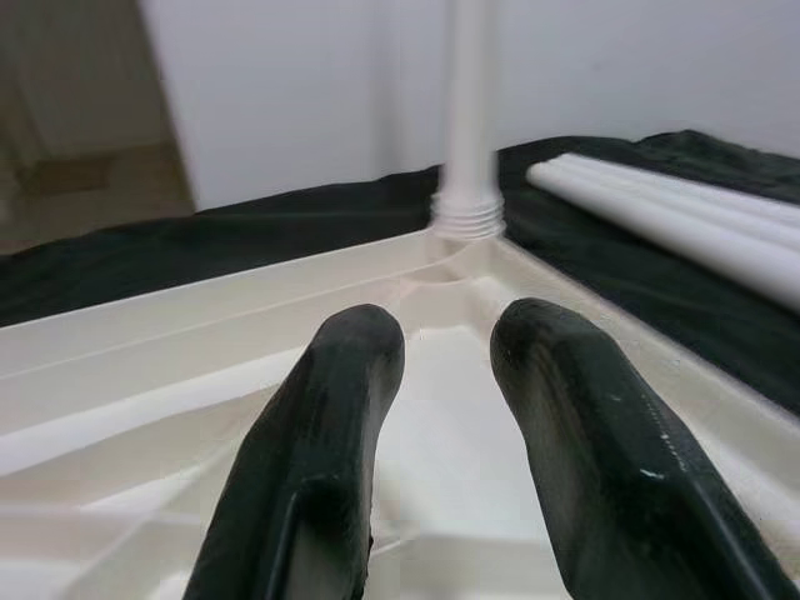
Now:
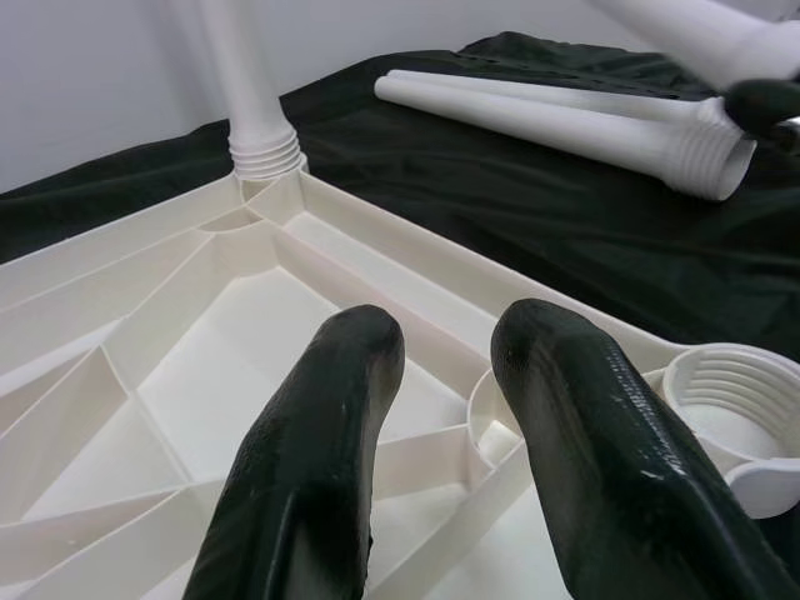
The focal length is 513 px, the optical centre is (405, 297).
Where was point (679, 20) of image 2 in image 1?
out of view
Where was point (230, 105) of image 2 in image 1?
[445, 166]
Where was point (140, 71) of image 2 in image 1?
[350, 121]
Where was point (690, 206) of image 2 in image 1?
out of view
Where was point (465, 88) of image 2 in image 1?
[660, 182]
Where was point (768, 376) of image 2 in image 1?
out of view
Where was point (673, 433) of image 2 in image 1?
on the gripper
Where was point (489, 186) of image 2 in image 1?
[686, 288]
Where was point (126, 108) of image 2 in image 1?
[330, 151]
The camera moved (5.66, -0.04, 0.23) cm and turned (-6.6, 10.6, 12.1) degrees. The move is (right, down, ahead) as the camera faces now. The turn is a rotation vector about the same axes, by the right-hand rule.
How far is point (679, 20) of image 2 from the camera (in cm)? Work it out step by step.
Same point in image 1: out of view, so can't triangulate
Depth ~ 27.0 cm
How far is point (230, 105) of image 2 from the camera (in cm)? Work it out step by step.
Same point in image 1: (445, 166)
Lens distortion: small
With the camera's turn undone = (445, 166) rotated by (6.6, -10.6, -12.1) degrees = (314, 104)
Disparity in x = 314 - 230 = 84 px
Pixels from centre = 314 - 405 = -91 px
Depth = (focal length * move right - pixels from centre * move ahead) / disparity = (513 * 5.66 - (-91) * 0.23) / 84 = (2903.58 - (-20.93)) / 84 = 2924.51 / 84 = 34.8 cm
